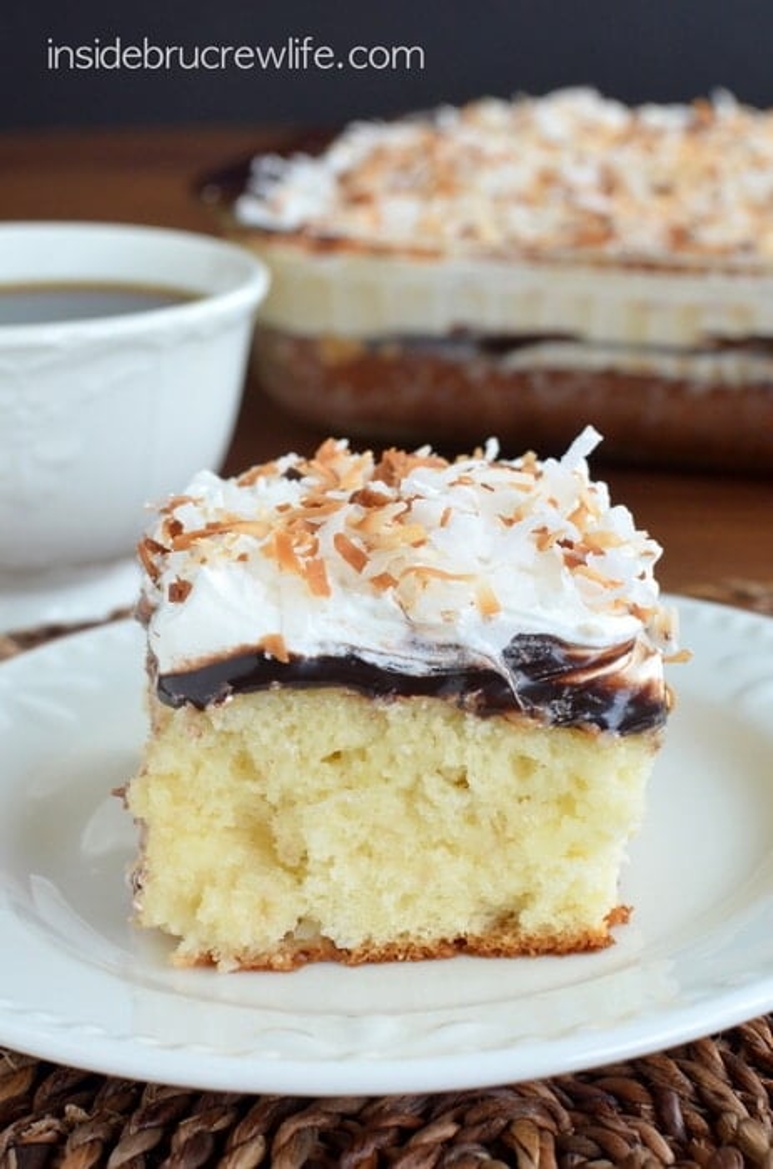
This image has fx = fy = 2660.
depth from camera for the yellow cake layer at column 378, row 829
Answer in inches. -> 15.5 in.
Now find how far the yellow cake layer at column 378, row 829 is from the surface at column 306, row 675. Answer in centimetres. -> 2.9 cm.
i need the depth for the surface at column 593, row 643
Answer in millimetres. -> 378 mm.
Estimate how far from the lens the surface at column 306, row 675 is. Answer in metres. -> 0.378 m.
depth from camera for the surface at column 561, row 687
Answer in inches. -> 14.9 in.
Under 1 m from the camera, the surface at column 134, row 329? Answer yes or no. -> Yes.
